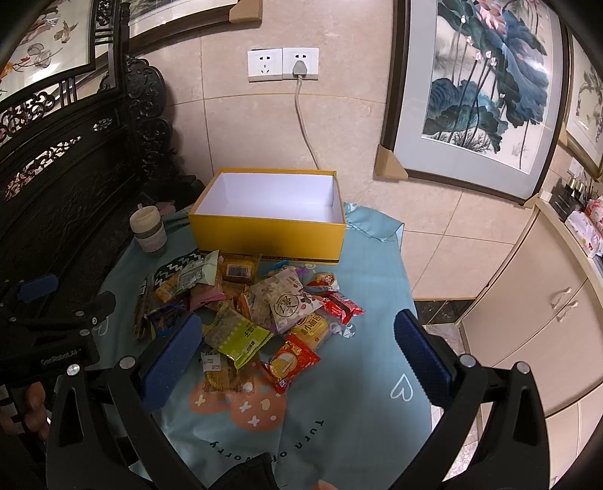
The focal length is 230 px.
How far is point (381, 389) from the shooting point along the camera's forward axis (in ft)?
1.004

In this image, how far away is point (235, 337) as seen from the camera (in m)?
0.334

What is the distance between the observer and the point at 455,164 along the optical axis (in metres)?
0.517

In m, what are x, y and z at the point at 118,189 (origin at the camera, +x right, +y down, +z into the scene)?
(-0.482, -0.154, 0.469)

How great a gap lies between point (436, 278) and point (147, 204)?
3.692 ft

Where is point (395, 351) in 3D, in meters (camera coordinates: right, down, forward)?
(0.171, 0.185, 0.358)

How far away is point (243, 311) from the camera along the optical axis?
380 mm

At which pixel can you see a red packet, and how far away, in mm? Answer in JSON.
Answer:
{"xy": [290, 362], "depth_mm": 319}

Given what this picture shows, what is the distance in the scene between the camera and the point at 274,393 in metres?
0.303

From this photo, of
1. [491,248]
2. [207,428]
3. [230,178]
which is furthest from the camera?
[491,248]

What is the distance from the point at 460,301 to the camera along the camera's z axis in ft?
3.328

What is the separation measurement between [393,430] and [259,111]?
28.38 inches

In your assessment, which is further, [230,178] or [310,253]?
[230,178]

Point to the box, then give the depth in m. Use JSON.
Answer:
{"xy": [268, 234], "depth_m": 0.457}

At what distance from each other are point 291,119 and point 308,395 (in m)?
0.593

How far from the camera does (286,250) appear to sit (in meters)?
0.488

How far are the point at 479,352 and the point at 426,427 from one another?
1000 millimetres

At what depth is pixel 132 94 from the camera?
1.254 feet

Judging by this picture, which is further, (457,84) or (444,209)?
(444,209)
